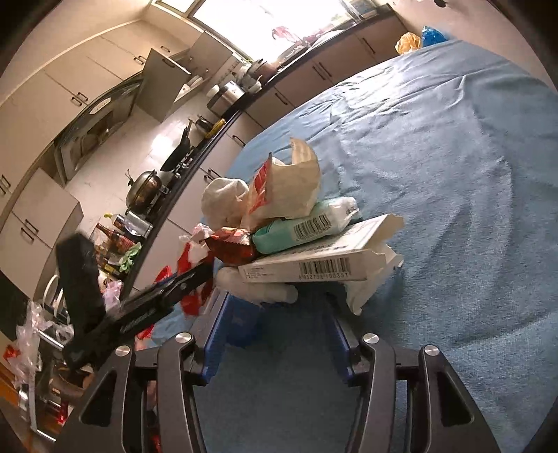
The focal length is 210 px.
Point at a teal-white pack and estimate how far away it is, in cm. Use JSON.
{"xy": [330, 216], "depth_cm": 12.7}
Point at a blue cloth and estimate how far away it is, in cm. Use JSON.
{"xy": [444, 137], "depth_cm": 12.8}
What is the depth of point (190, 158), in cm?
137.8
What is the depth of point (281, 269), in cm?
13.0
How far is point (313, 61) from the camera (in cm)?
104.4
